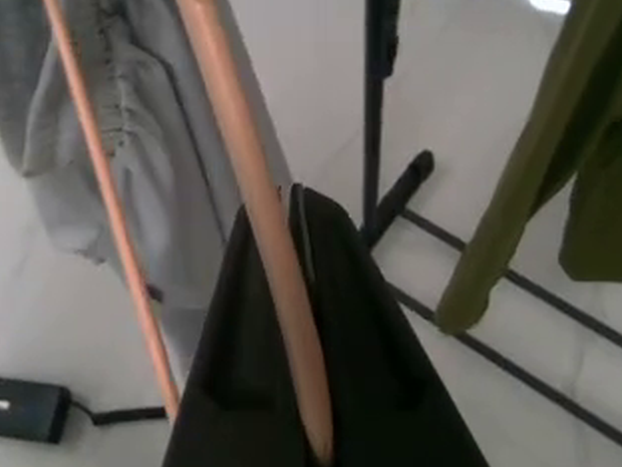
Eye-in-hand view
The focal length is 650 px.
From the viewpoint, the spot at pixel (x=349, y=34) is farther than the spot at pixel (x=473, y=226) by approximately 0.7 ft.
The spot at pixel (x=337, y=76) and the spot at pixel (x=473, y=226) sit about 1.4 ft from each other.
The distance between the camera and the spot at pixel (x=337, y=76) comes out to 4.6 ft.
The photo places the spot at pixel (x=589, y=286) at a depth of 3.9 ft.
The spot at pixel (x=493, y=34) appears at a camera distance of 4.7 ft.
The distance from the spot at pixel (x=589, y=286) to the spot at pixel (x=461, y=200) is 0.9 ft.
The spot at pixel (x=461, y=200) has a depth from the camera of 4.1 ft.
In camera coordinates, the spot at pixel (x=389, y=146) has a depth of 4.3 ft.
